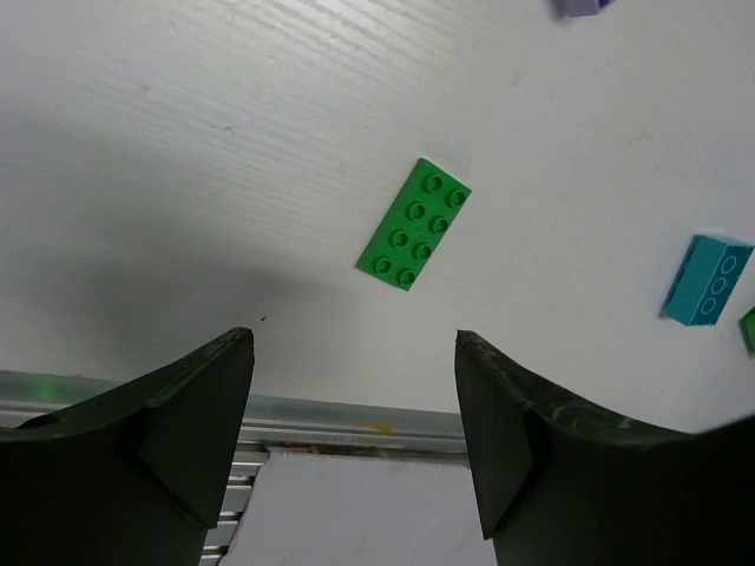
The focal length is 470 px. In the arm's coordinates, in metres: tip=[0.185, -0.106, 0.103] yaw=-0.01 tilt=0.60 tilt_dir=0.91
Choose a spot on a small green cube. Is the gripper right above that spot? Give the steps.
Small green cube: pixel (431, 199)
Going straight down, the gripper lands at: (287, 249)
Error right in the picture ≈ 0.073 m
Error up in the picture ≈ 0.021 m
Picture right, in the arm's axes = (cos(yaw), sin(yaw)) = (cos(-0.01), sin(-0.01)) = (1.000, -0.010)
Picture up, in the arm's axes = (-sin(yaw), cos(yaw)) = (0.010, 1.000)
Move = error right * picture right + error up * picture up = 0.073 * (1.000, -0.010) + 0.021 * (0.010, 1.000) = (0.073, 0.020) m
New position = tip + move = (0.185, -0.106) + (0.073, 0.020) = (0.258, -0.086) m
Distance to move = sqrt(0.073^2 + 0.020^2) = 0.076 m
Lined up (within 0.02 m)? 0.076 >= 0.02, so no
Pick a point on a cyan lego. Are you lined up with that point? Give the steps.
Cyan lego: pixel (711, 270)
Going straight down, the gripper lands at: (287, 249)
Error right in the picture ≈ 0.285 m
Error up in the picture ≈ -0.044 m
Picture right, in the arm's axes = (cos(yaw), sin(yaw)) = (cos(-0.01), sin(-0.01)) = (1.000, -0.010)
Picture up, in the arm's axes = (-sin(yaw), cos(yaw)) = (0.010, 1.000)
Move = error right * picture right + error up * picture up = 0.285 * (1.000, -0.010) + (-0.044) * (0.010, 1.000) = (0.285, -0.047) m
New position = tip + move = (0.185, -0.106) + (0.285, -0.047) = (0.470, -0.153) m
Distance to move = sqrt(0.285^2 + (-0.047)^2) = 0.289 m
Lined up (within 0.02 m)? 0.289 >= 0.02, so no
